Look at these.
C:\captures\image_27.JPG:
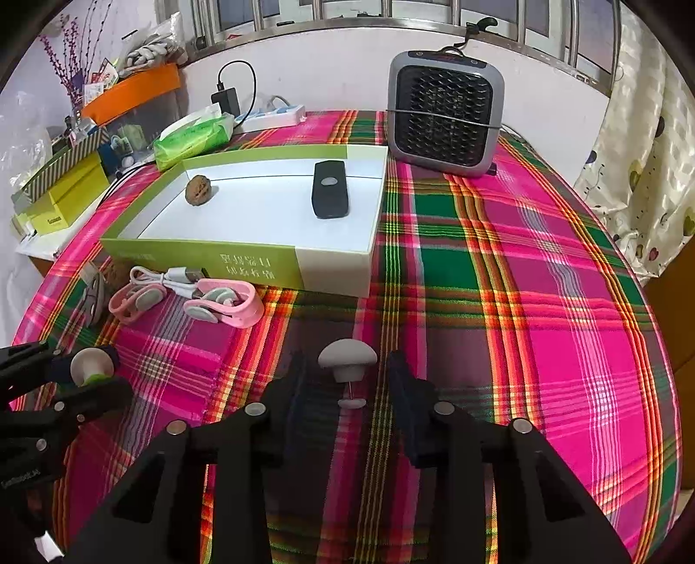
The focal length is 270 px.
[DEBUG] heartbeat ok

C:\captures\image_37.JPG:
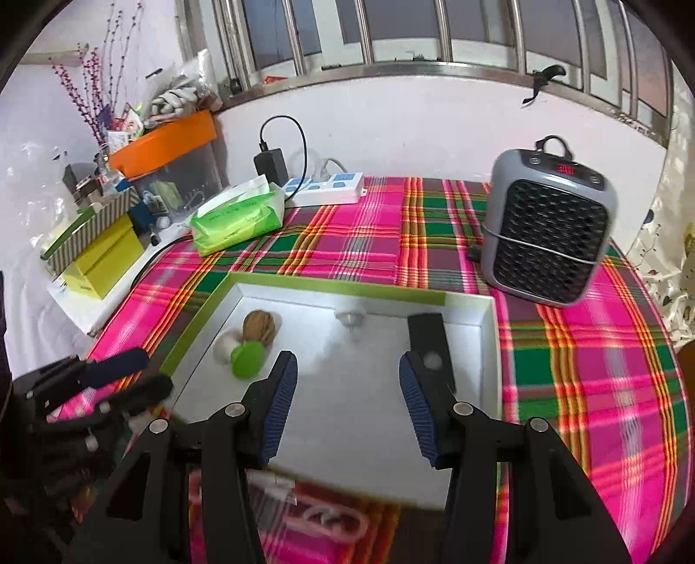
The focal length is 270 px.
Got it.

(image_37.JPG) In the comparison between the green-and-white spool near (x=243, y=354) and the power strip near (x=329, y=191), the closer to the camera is the green-and-white spool.
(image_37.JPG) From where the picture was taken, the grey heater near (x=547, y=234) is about 16.1 cm away.
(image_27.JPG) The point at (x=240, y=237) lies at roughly 19.5 cm from the camera.
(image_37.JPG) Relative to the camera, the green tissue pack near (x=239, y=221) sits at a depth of 34.0 cm.
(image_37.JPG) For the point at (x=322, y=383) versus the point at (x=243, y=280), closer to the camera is the point at (x=322, y=383).
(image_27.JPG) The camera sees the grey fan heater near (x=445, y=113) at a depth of 20.0 cm.
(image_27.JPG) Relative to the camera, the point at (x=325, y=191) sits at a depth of 18.9 cm.
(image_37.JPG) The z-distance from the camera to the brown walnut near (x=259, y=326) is 20.7 cm.
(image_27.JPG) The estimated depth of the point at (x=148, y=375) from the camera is 12.4 cm.
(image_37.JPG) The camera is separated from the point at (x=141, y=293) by 31.6 cm.
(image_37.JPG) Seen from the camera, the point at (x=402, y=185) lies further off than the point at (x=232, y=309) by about 16.9 cm.
